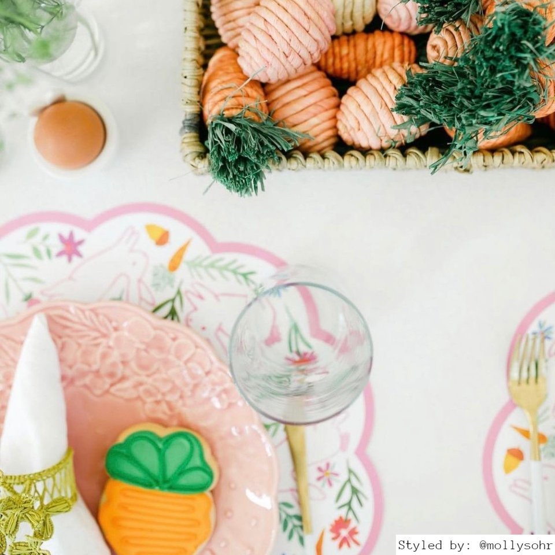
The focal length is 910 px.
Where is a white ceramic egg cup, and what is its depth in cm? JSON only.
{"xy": [99, 158], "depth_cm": 60.5}
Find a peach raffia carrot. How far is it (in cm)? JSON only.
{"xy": [240, 126], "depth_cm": 53.6}
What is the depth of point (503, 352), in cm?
62.8
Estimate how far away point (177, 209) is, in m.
0.625
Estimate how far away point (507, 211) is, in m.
0.621
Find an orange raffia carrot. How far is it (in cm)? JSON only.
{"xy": [366, 54], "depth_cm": 57.2}
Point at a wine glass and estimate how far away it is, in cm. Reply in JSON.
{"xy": [300, 348], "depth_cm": 62.5}
